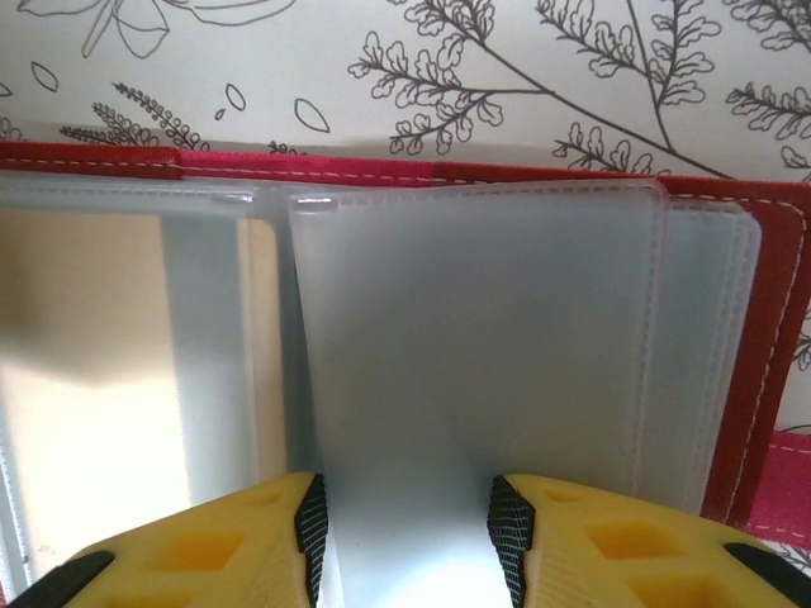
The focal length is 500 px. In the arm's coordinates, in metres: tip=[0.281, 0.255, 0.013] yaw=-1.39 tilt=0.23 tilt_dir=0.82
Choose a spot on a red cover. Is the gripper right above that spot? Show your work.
Red cover: pixel (781, 205)
Where the gripper would land: (415, 492)
Gap right in the image ≈ 0.057 m
Gap up in the image ≈ 0.053 m
Image right, in the arm's axes = (cos(yaw), sin(yaw)) = (cos(-1.39), sin(-1.39)) = (0.180, -0.984)
Image up, in the arm's axes = (-sin(yaw), cos(yaw)) = (0.984, 0.180)
Move = gap right × image right + gap up × image up = 0.057 × (0.180, -0.984) + 0.053 × (0.984, 0.180) = (0.062, -0.047) m
Target = tip + move = (0.281, 0.255) + (0.062, -0.047) = (0.343, 0.208) m
Length of the move = √(0.062² + (-0.047)²) = 0.078 m
Lined up (within 0.02 m)? 0.078 ≥ 0.02, so no
